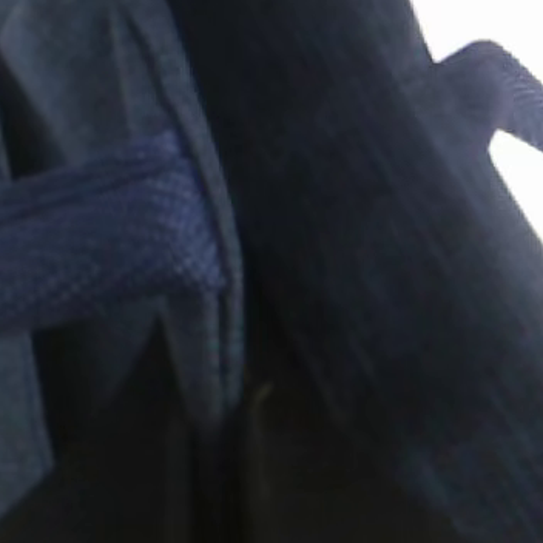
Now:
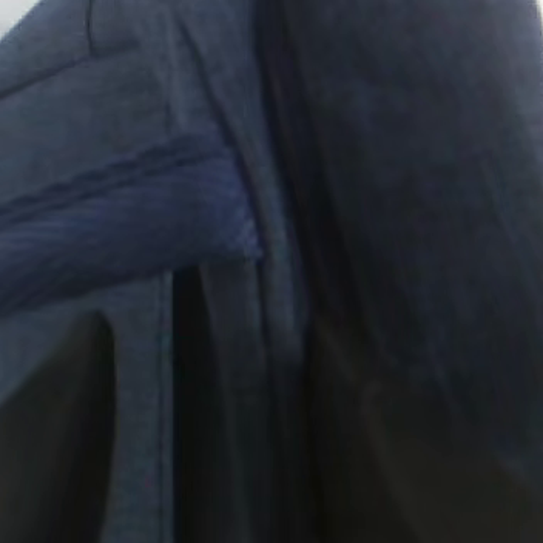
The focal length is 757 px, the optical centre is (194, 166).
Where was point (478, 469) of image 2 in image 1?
on the gripper
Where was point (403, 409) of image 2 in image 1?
on the gripper
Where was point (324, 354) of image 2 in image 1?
on the gripper
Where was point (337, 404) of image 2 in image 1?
on the gripper
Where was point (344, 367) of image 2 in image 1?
on the gripper
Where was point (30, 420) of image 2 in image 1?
on the gripper
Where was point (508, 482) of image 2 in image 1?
on the gripper
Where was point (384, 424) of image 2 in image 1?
on the gripper
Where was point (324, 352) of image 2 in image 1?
on the gripper
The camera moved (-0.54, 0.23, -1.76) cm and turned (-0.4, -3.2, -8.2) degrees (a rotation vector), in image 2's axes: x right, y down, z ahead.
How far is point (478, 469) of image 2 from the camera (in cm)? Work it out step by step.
Match in image 1: it moves with the camera, so can't triangulate
Depth by eye ~ 7.6 cm
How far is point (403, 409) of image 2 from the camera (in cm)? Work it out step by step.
Match in image 1: it moves with the camera, so can't triangulate
Depth by eye ~ 8.7 cm
